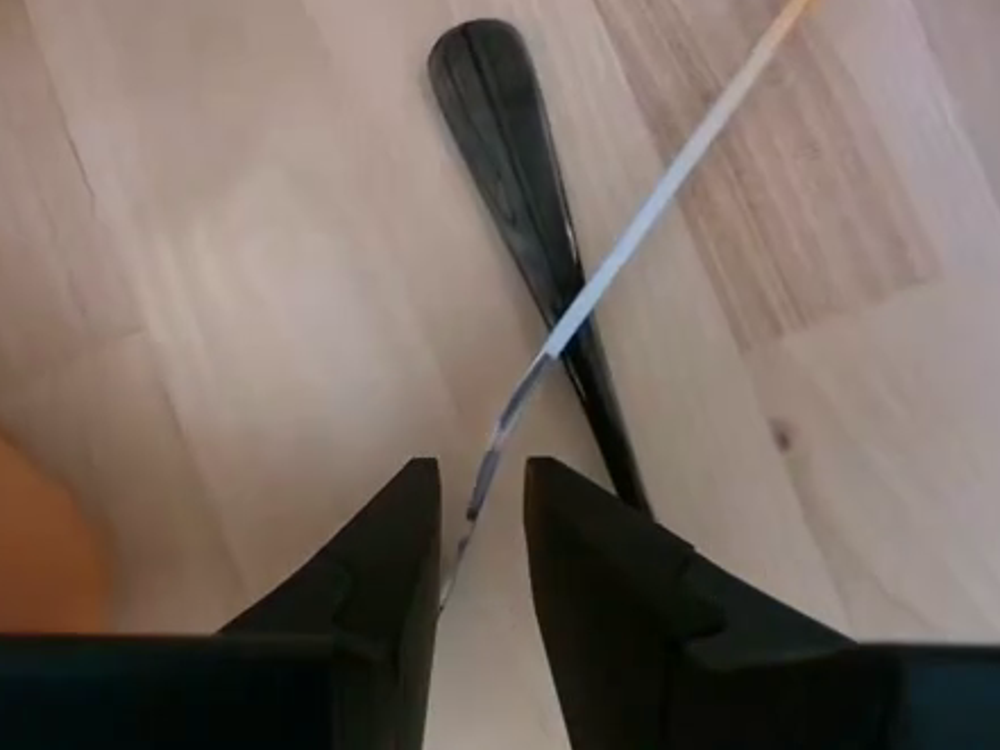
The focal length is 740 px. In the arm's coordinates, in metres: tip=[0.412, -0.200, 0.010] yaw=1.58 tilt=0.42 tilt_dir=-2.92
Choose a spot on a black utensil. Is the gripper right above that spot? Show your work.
Black utensil: at (506, 148)
Going straight down, the gripper lands at: (478, 476)
Error right in the picture ≈ 0.006 m
Error up in the picture ≈ 0.055 m
Picture right, in the arm's axes = (cos(yaw), sin(yaw)) = (cos(1.58), sin(1.58)) = (-0.009, 1.000)
Picture up, in the arm's axes = (-sin(yaw), cos(yaw)) = (-1.000, -0.009)
Move = error right · picture right + error up · picture up = 0.006 · (-0.009, 1.000) + 0.055 · (-1.000, -0.009) = (-0.055, 0.006) m
Target = tip + move = (0.412, -0.200) + (-0.055, 0.006) = (0.357, -0.194) m
Distance to move = √((-0.055)² + 0.006²) = 0.055 m
Lined up (within 0.02 m)? 0.055 ≥ 0.02, so no
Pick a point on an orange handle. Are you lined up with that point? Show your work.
Orange handle: at (654, 193)
Going straight down, the gripper lands at: (478, 476)
Error right in the picture ≈ 0.029 m
Error up in the picture ≈ 0.048 m
Picture right, in the arm's axes = (cos(yaw), sin(yaw)) = (cos(1.58), sin(1.58)) = (-0.009, 1.000)
Picture up, in the arm's axes = (-sin(yaw), cos(yaw)) = (-1.000, -0.009)
Move = error right · picture right + error up · picture up = 0.029 · (-0.009, 1.000) + 0.048 · (-1.000, -0.009) = (-0.048, 0.029) m
Target = tip + move = (0.412, -0.200) + (-0.048, 0.029) = (0.364, -0.171) m
Distance to move = √((-0.048)² + 0.029²) = 0.056 m
Lined up (within 0.02 m)? 0.056 ≥ 0.02, so no
